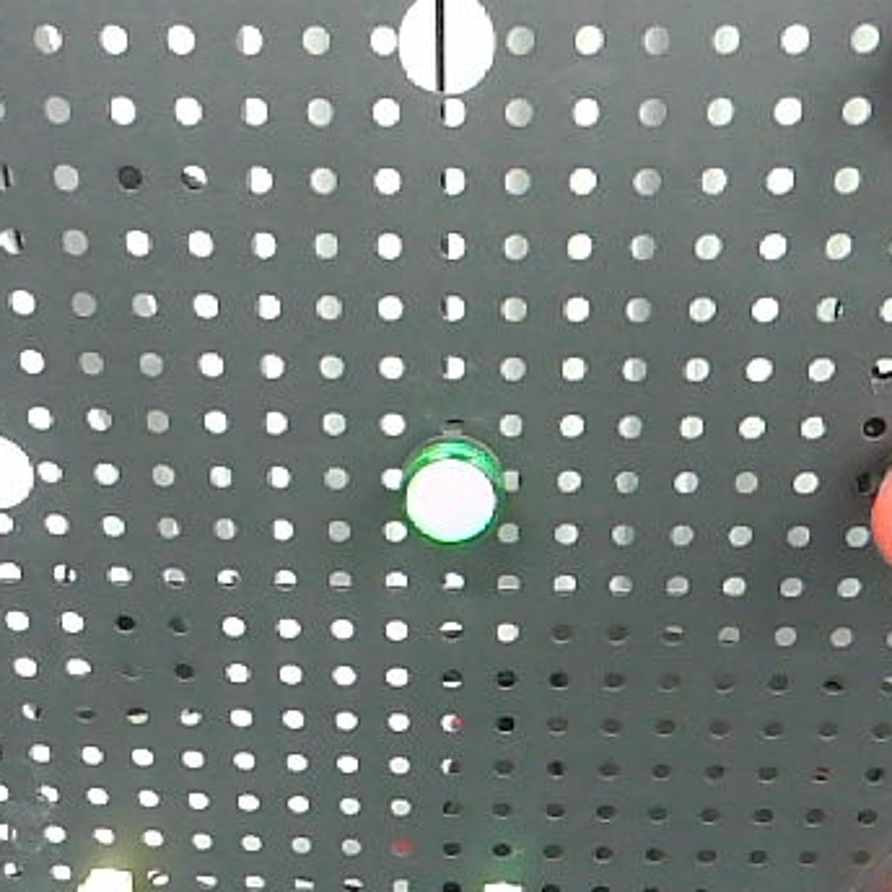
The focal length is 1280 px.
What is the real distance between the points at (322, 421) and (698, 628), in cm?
12.1
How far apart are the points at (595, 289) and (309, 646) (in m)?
0.131
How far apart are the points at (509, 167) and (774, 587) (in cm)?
13.5
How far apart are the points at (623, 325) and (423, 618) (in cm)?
10.0
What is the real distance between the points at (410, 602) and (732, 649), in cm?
9.3
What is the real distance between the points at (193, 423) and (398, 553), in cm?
6.6
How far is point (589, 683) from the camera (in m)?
0.371
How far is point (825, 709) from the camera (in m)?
0.372
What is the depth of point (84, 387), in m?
0.339
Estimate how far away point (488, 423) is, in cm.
33.9
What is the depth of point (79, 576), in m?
0.364
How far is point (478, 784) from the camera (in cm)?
38.9
